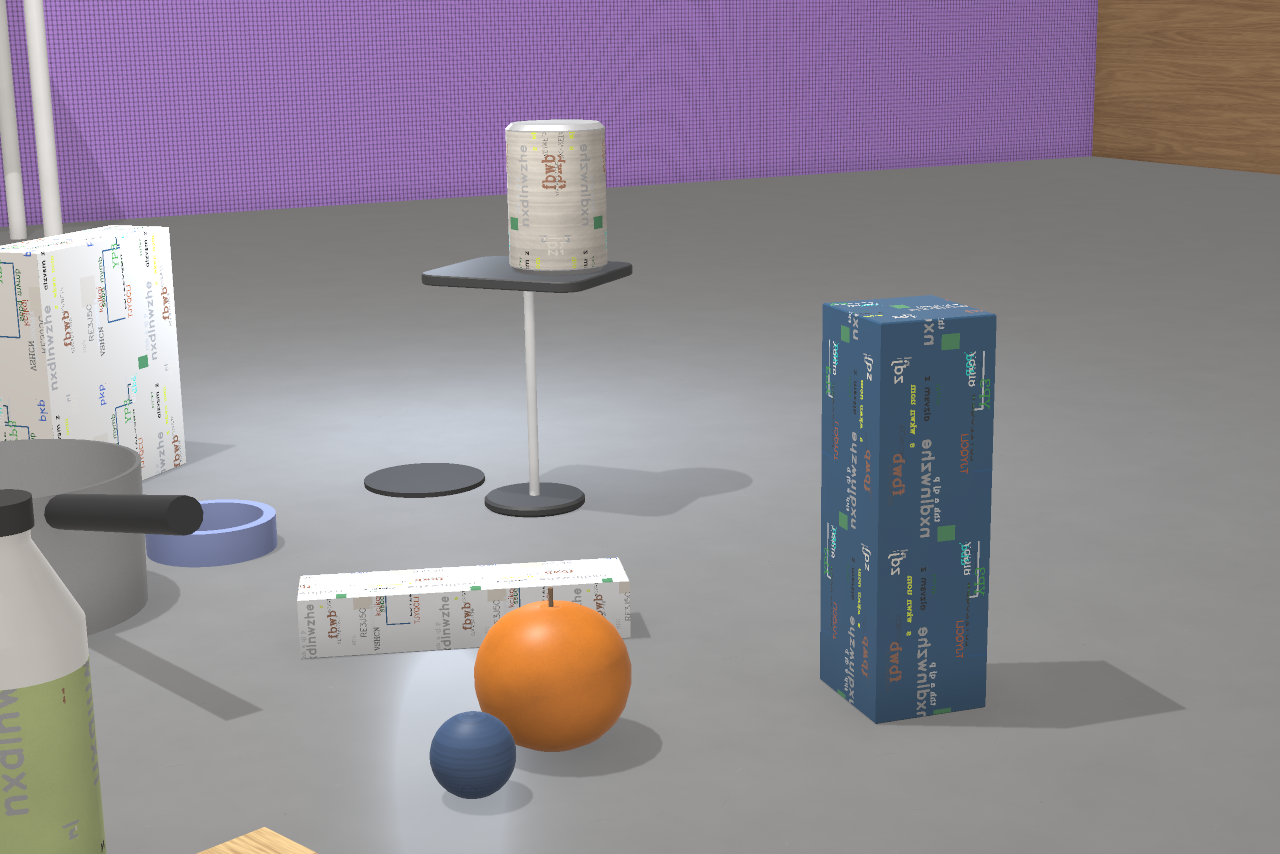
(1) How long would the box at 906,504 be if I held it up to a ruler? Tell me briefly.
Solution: At full length, the box at 906,504 measures close to 0.23 metres.
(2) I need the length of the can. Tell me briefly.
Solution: Tip to tip, the can measures about 0.11 metres.
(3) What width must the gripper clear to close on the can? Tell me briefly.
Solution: To fit around the can, the fingers should spread 0.07 metres.
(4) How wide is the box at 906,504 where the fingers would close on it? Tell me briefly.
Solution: The real-world width of the box at 906,504 is close to 0.10 metres.
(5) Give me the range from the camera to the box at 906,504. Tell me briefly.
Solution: The box at 906,504 has a depth from the camera of 0.97 metres.
